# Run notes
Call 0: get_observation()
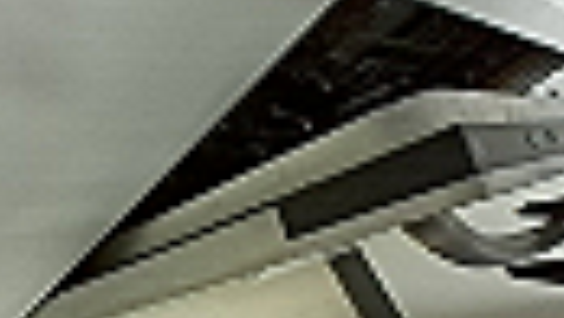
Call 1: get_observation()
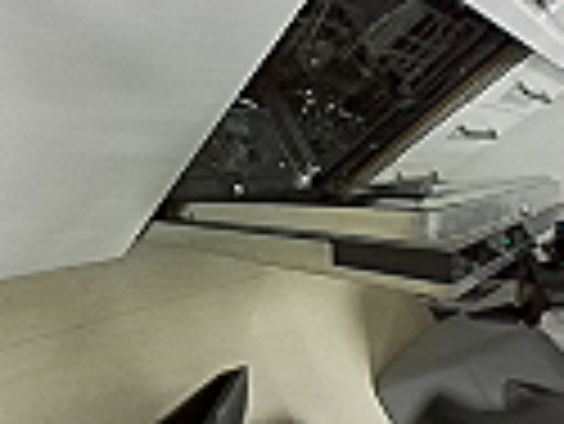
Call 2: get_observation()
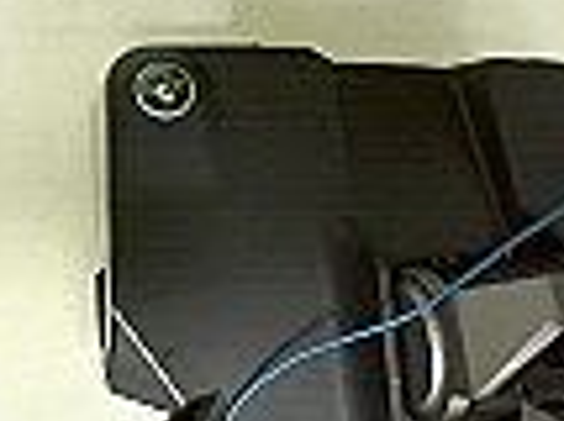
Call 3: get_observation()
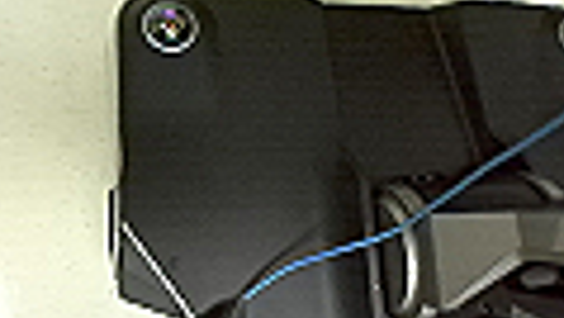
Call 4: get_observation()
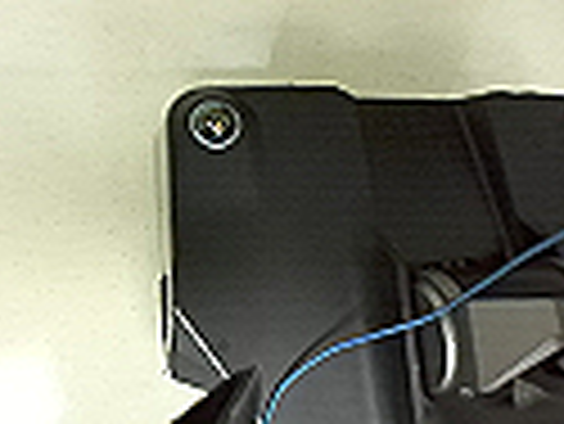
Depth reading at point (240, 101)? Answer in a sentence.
Its depth is about 47.2 centimeters.
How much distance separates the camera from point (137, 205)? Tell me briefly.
Around 71.4 centimeters.
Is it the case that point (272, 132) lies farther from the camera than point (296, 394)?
yes
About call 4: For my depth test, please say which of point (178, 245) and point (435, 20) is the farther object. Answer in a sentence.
Point (435, 20), it's more distant.
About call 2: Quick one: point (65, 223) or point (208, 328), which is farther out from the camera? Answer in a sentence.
The more distant is point (65, 223).
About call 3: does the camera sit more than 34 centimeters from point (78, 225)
yes
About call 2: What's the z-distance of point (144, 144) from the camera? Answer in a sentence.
I'd estimate 43.4 centimeters.
